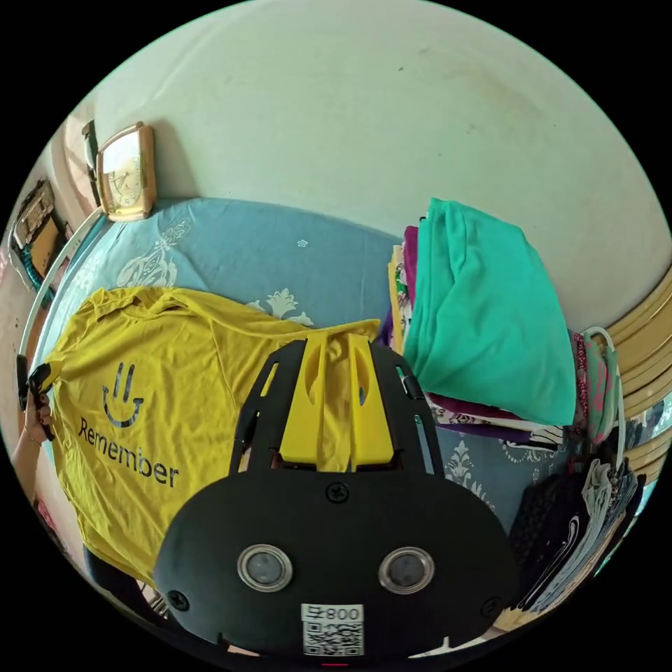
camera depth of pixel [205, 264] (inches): 14
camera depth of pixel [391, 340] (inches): 13
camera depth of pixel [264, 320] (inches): 13
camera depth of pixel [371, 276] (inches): 16
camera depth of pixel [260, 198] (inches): 18
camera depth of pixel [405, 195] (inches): 16
